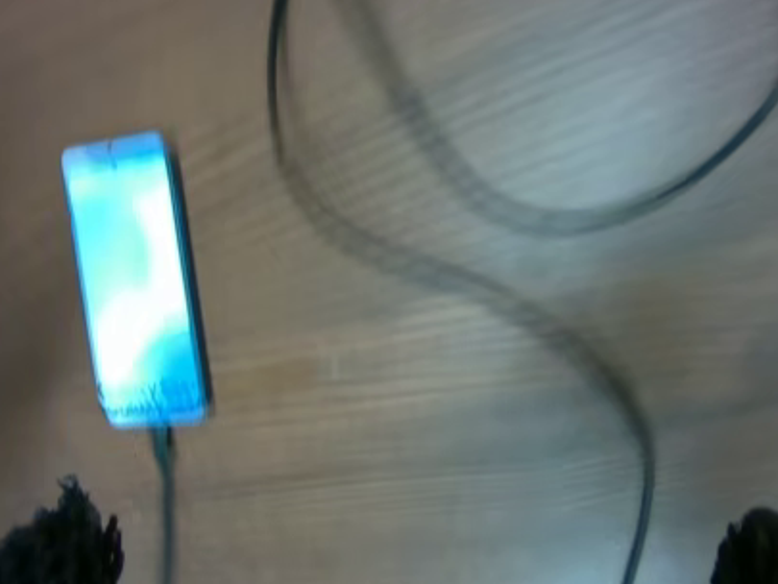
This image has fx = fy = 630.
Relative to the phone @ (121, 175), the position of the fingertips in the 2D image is lower.
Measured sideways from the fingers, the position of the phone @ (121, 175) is 7.1 in to the left.
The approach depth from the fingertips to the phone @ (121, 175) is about 11.1 in.
